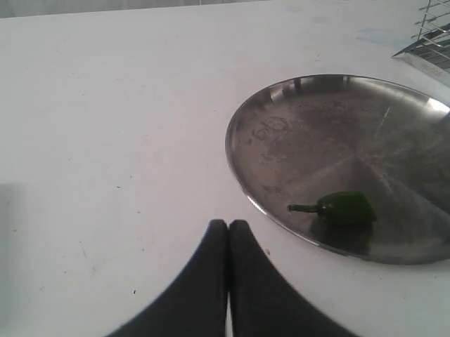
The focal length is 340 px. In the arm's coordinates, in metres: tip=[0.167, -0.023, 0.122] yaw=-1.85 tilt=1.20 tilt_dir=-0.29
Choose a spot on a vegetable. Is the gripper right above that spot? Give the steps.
Vegetable: pixel (341, 208)
Where the gripper would land: below the picture
Error right in the picture ≈ 0.091 m
Error up in the picture ≈ 0.103 m
Picture right, in the arm's axes = (cos(yaw), sin(yaw)) = (cos(-1.85), sin(-1.85)) = (-0.276, -0.961)
Picture up, in the arm's axes = (-sin(yaw), cos(yaw)) = (0.961, -0.276)
Move = error right × picture right + error up × picture up = 0.091 × (-0.276, -0.961) + 0.103 × (0.961, -0.276) = (0.074, -0.116) m
Target = tip + move = (0.167, -0.023) + (0.074, -0.116) = (0.241, -0.139) m
Length of the move = √(0.074² + (-0.116)²) = 0.138 m
Lined up (within 0.02 m)? 0.138 ≥ 0.02, so no
